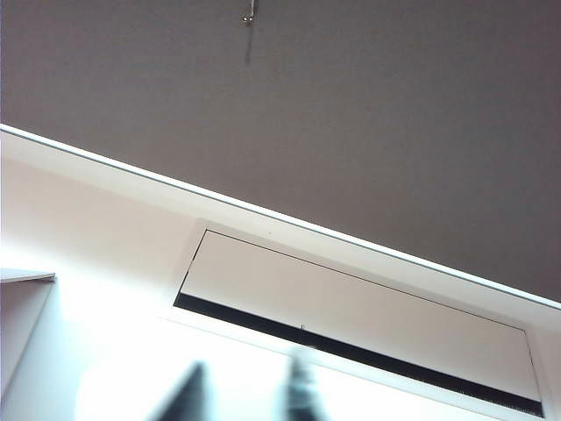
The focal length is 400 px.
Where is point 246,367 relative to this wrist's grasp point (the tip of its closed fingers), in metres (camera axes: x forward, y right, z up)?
(0.245, -0.024, -0.097)

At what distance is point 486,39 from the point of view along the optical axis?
0.891ft

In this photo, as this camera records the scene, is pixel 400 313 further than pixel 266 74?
Yes

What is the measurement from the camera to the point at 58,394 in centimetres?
29.2

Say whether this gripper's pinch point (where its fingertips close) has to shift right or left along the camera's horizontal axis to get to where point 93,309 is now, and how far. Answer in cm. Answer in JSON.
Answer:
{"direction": "left", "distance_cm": 15.3}

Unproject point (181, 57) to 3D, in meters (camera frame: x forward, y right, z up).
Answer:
(0.322, -0.083, 0.122)

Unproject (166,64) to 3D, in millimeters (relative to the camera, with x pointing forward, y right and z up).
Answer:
(329, -97, 119)

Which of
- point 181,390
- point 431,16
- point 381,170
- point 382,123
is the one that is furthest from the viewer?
point 381,170

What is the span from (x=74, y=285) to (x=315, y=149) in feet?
0.795

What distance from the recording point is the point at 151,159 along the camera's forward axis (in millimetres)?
411

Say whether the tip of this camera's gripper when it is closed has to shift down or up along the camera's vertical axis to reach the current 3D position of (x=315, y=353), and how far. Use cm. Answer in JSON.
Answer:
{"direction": "down", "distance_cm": 9.4}

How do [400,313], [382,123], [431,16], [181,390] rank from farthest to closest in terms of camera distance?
[400,313] → [382,123] → [431,16] → [181,390]

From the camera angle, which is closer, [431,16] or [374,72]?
[431,16]

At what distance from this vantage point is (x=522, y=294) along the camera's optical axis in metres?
0.473

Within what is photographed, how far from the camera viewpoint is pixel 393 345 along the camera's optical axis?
15.38 inches

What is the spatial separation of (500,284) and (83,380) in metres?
0.433

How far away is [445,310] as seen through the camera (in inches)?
17.20

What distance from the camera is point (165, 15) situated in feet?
0.982

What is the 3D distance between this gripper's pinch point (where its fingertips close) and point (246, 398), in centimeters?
25.7

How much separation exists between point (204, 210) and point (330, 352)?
0.197 metres

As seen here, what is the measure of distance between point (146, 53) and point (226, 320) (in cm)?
23.8

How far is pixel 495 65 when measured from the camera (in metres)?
0.283

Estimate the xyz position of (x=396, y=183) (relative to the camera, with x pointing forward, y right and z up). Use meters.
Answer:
(0.377, 0.105, 0.024)

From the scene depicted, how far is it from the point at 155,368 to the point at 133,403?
2.9 centimetres

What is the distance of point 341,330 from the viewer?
387 mm

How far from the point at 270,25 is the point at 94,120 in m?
0.204
